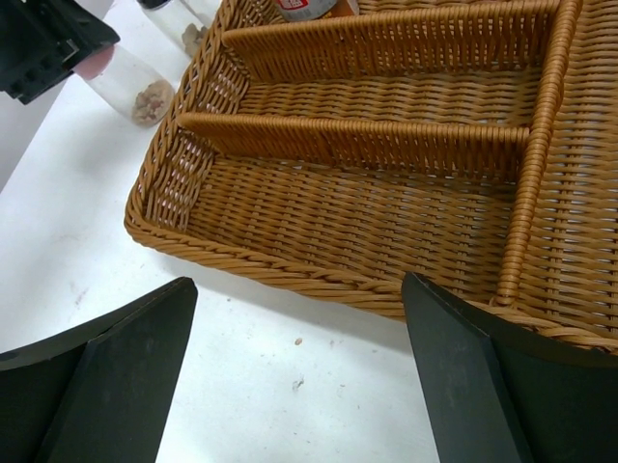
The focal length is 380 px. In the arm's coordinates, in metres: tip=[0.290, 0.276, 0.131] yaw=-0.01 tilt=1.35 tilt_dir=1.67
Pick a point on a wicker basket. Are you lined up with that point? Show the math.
Wicker basket: pixel (335, 233)
Where the gripper would land if it went straight down: (379, 334)
Gap right in the image: about -0.022 m
Gap up in the image: about 0.070 m
Image right, in the arm's axes = (cos(yaw), sin(yaw)) = (cos(-0.01), sin(-0.01)) = (1.000, -0.010)
Image up, in the arm's axes = (-sin(yaw), cos(yaw)) = (0.010, 1.000)
Move = gap right * image right + gap up * image up = -0.022 * (1.000, -0.010) + 0.070 * (0.010, 1.000) = (-0.021, 0.070) m
New position = tip + move = (0.290, 0.276) + (-0.021, 0.070) = (0.269, 0.346) m
Distance to move = sqrt((-0.021)^2 + 0.070^2) = 0.073 m
Lined up (within 0.02 m)? 0.073 >= 0.02, so no
